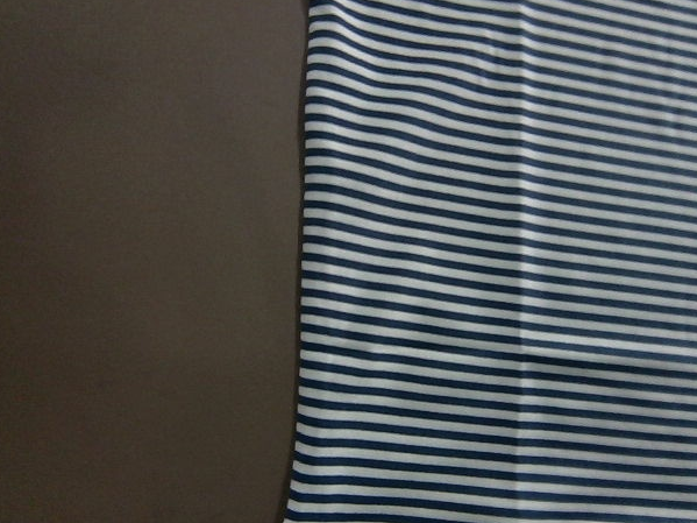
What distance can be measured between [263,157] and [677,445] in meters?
0.19

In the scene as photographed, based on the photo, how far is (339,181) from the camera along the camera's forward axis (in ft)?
0.65

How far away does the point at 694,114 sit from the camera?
224 millimetres

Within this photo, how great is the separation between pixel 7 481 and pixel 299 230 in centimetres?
12.6

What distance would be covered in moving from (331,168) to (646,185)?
0.419 feet

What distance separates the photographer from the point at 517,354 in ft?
0.67

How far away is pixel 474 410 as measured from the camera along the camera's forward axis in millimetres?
200

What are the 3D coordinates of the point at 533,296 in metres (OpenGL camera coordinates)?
(0.071, -0.013, -0.207)

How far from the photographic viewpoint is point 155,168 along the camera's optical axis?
0.619ft

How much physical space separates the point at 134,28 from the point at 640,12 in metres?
0.20

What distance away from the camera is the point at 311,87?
0.20m

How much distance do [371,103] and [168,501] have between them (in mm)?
158

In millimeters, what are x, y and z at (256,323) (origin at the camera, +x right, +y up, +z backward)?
(-32, -22, -190)

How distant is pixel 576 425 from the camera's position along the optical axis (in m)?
0.21

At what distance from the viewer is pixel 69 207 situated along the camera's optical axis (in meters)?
0.18

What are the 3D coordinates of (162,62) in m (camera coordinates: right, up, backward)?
(-0.066, 0.070, -0.192)

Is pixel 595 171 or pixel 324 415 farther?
pixel 595 171

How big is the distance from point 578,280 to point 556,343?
0.03 metres

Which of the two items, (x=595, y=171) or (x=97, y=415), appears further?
(x=595, y=171)

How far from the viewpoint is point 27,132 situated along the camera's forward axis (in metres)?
0.18

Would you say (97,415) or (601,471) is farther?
(601,471)
